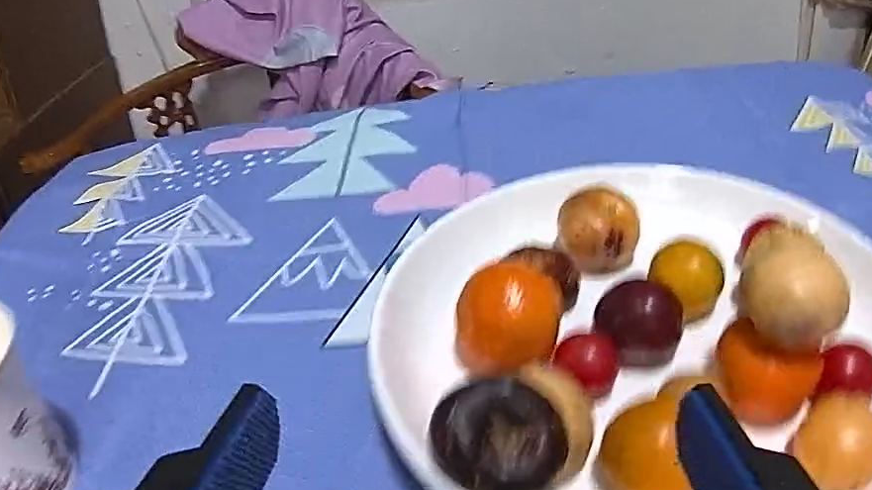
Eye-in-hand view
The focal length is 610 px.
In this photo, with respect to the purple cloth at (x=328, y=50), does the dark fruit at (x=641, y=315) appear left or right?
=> right
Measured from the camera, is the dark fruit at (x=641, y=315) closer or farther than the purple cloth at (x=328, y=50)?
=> closer
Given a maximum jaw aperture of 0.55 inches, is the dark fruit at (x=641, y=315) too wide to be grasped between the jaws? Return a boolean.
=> True
